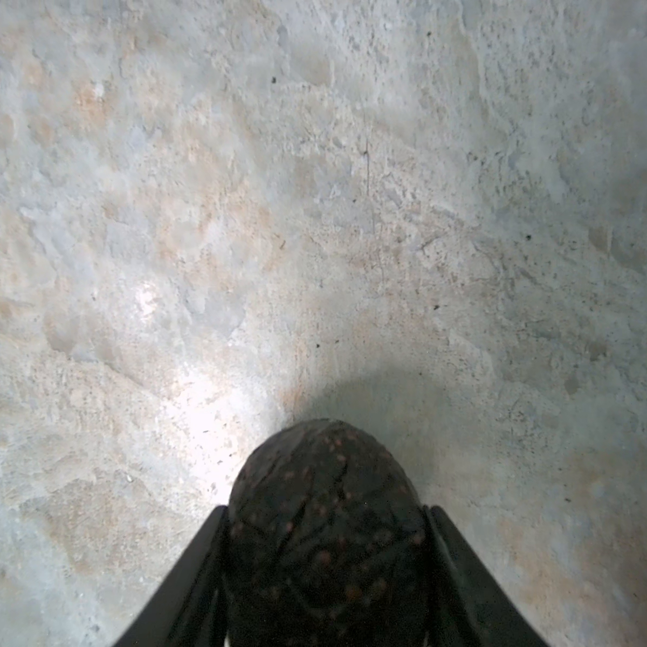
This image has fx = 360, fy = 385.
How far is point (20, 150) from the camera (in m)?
0.12
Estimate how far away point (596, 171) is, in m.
0.12
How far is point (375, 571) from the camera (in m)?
0.07
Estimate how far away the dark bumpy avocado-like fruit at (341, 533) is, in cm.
7.5
